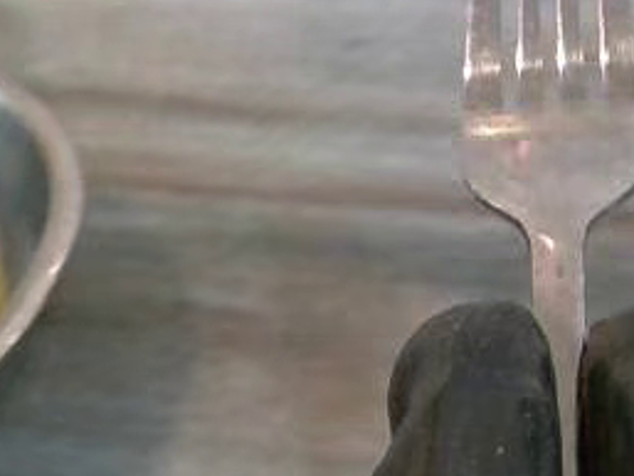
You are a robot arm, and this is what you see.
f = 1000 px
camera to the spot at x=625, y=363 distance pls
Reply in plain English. Looking through the camera, the spot at x=625, y=363 is about 3.1 inches away.
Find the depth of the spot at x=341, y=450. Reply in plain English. Measured from the camera, the spot at x=341, y=450 is 6.1 inches away.
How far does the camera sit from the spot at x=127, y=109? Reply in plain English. Relative to the camera, the spot at x=127, y=109 sits at a depth of 9.9 inches.
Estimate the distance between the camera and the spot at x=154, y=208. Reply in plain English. From the viewpoint of this photo, the spot at x=154, y=208 is 8.4 inches away.
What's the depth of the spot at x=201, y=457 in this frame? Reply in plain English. From the viewpoint of this photo, the spot at x=201, y=457 is 6.2 inches away.
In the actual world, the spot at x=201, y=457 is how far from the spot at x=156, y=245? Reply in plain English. Going straight from the spot at x=201, y=457 to the spot at x=156, y=245 covers 2.3 inches.
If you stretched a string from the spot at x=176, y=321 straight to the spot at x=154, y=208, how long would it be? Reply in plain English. The distance of the spot at x=176, y=321 from the spot at x=154, y=208 is about 1.5 inches.
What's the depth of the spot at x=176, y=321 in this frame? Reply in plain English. The depth at the spot at x=176, y=321 is 7.2 inches.
